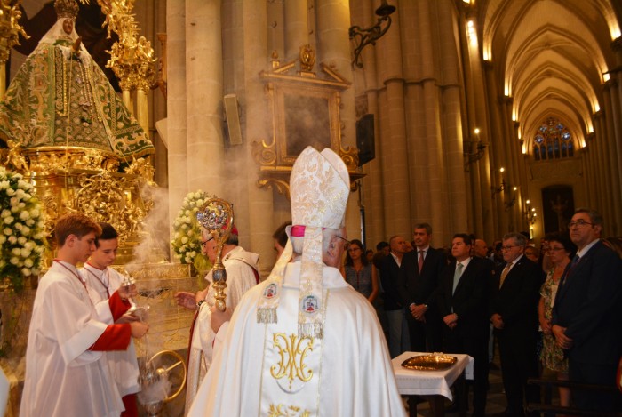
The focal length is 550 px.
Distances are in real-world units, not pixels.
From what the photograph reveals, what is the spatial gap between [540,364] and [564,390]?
1823 mm

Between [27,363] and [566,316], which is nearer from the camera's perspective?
[27,363]

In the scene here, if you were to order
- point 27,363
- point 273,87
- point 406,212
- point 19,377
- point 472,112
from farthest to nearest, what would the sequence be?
point 472,112
point 406,212
point 273,87
point 19,377
point 27,363

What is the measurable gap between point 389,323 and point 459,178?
7823 mm

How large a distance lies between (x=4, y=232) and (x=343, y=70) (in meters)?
4.74

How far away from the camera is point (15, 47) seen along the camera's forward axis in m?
9.42

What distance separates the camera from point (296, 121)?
21.7 feet

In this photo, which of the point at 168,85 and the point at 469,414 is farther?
the point at 168,85

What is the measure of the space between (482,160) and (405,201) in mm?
9095

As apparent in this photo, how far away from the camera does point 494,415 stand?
5340 millimetres

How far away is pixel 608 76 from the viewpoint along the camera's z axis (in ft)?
94.6

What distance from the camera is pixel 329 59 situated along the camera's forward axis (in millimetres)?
7383

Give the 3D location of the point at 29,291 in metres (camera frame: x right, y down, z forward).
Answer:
(-2.15, 0.63, 4.22)

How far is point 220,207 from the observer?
3289 mm

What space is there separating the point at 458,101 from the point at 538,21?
20998 millimetres

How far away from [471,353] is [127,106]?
4.99 m

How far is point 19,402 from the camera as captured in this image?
3666 mm

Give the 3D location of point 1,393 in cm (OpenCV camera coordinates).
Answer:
(-102, 61, 182)

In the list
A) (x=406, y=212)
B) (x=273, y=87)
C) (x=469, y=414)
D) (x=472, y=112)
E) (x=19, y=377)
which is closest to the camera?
(x=19, y=377)

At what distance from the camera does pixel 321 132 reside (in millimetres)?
6797

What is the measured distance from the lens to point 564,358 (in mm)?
4629

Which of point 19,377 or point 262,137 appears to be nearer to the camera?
point 19,377

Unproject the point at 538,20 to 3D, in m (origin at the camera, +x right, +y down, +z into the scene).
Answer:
(13.05, -10.74, 31.59)
